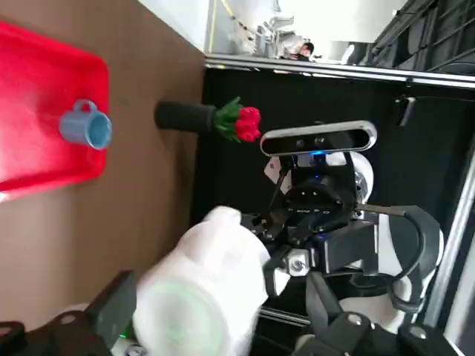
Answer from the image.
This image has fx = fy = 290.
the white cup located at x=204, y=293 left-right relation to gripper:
left
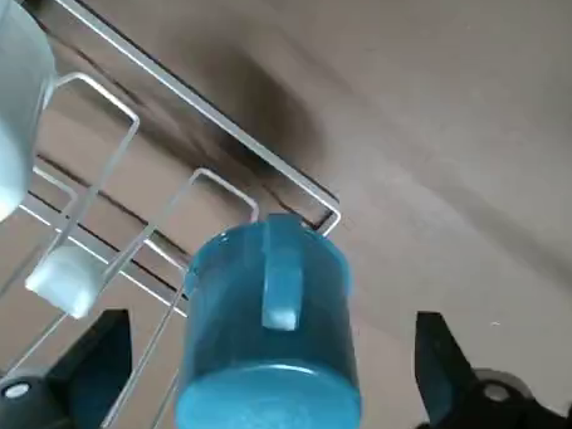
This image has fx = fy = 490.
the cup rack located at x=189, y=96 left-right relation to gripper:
left
